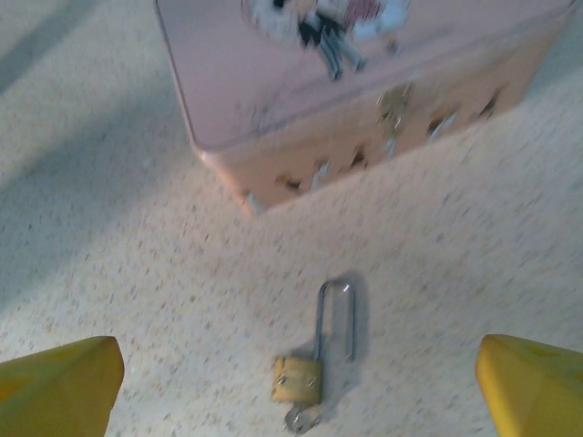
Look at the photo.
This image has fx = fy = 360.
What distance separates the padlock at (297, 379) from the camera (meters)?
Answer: Approximately 0.218 meters.
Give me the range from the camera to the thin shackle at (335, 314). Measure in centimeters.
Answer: Looks like 23.9 centimeters.
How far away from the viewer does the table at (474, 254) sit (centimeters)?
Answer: Maybe 23.9 centimeters.
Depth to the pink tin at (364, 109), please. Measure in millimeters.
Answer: 213 millimeters, roughly.
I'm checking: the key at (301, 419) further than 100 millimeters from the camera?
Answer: yep
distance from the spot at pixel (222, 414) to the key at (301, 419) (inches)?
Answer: It comes to 2.0 inches.
